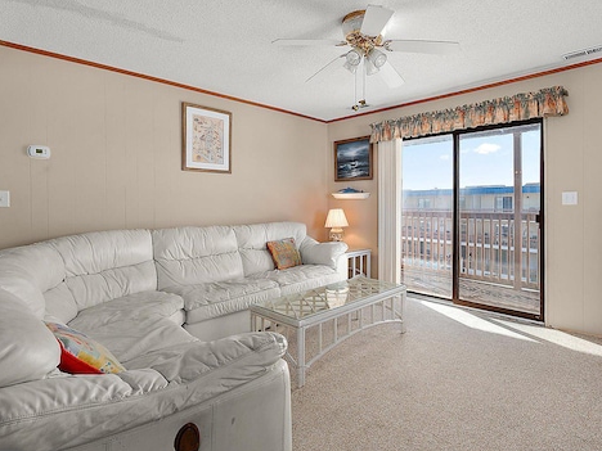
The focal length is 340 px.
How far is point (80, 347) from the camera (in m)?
1.196
